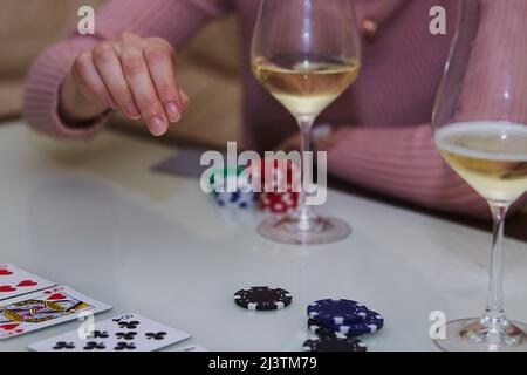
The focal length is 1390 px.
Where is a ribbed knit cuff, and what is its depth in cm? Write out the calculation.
Location: (50, 89)
Edge pixels: (50, 133), (61, 42)
Size in pixels = √((61 - 50)² + (133 - 42)²) = 92 px
Actual size ≈ 8.2 cm
Distance from the camera = focal length · actual size / size in pixels = 1390 · 8.2 / 92 = 123.9 cm
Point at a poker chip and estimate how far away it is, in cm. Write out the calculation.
Location: (334, 345)
Edge pixels: (303, 345), (365, 346)
Size in pixels = √((365 - 303)² + (346 - 345)²) = 62 px
Actual size ≈ 3.8 cm
Distance from the camera = focal length · actual size / size in pixels = 1390 · 3.8 / 62 = 85.2 cm
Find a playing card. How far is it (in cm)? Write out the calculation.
Location: (116, 336)
Edge pixels: (29, 346), (185, 332)
Size in pixels = √((185 - 29)² + (346 - 332)²) = 157 px
Actual size ≈ 9.7 cm
Distance from the camera = focal length · actual size / size in pixels = 1390 · 9.7 / 157 = 85.9 cm
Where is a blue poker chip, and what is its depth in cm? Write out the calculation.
Location: (360, 326)
Edge pixels: (324, 327), (383, 320)
Size in pixels = √((383 - 324)² + (327 - 320)²) = 59 px
Actual size ≈ 3.7 cm
Distance from the camera = focal length · actual size / size in pixels = 1390 · 3.7 / 59 = 87.2 cm
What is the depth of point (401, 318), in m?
0.903
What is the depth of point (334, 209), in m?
1.133
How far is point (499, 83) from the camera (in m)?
0.832
